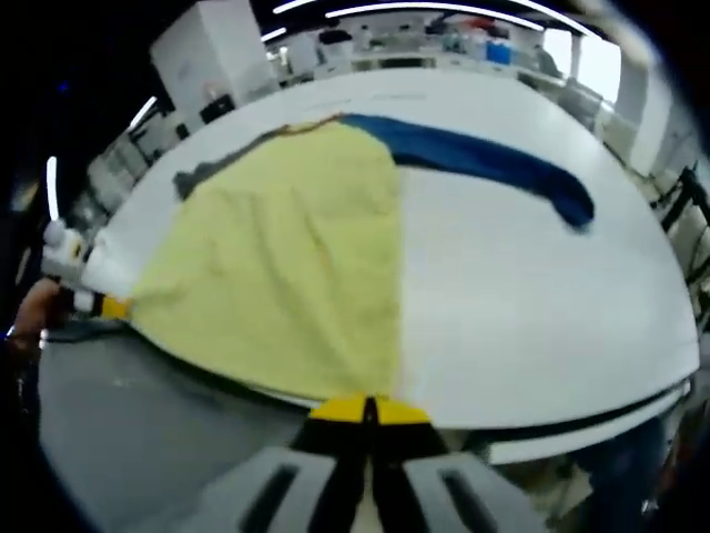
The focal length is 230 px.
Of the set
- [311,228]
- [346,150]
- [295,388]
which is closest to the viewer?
[295,388]

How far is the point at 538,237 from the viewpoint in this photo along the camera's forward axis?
0.153 metres

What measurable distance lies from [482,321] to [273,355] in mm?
143

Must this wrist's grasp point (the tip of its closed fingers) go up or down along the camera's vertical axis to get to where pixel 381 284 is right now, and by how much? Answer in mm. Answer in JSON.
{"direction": "up", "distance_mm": 57}

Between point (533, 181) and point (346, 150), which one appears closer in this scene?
point (533, 181)

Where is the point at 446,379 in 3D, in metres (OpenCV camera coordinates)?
(0.048, 0.054, 0.124)

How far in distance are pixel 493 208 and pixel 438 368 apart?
0.145 meters

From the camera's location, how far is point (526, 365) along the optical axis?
115mm

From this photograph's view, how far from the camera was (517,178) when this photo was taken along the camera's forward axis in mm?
185

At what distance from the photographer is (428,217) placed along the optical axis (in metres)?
0.182

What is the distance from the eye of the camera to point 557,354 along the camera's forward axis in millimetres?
112

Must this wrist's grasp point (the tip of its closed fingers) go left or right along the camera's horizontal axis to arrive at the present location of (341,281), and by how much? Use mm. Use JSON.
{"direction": "left", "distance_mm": 28}

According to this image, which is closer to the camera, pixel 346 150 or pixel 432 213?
pixel 432 213

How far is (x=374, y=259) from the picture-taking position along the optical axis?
0.168 m

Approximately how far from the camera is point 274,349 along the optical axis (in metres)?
0.154

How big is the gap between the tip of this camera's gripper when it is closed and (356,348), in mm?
28

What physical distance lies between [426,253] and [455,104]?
351 mm

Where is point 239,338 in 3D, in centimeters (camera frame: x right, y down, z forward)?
(-10.0, 4.0, 16.3)

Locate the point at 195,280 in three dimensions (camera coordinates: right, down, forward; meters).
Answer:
(-0.184, -0.008, 0.206)

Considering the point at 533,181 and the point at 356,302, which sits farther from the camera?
the point at 533,181

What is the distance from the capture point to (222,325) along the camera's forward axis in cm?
17.2

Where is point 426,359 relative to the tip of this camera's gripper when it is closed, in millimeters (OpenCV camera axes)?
(26, -12, 5)

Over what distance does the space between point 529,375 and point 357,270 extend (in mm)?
139

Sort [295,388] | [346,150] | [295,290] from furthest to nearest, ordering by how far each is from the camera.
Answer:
[346,150] → [295,290] → [295,388]

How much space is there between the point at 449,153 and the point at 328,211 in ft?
0.503

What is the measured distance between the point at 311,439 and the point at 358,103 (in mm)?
508

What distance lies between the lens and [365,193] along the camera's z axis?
8.02 inches
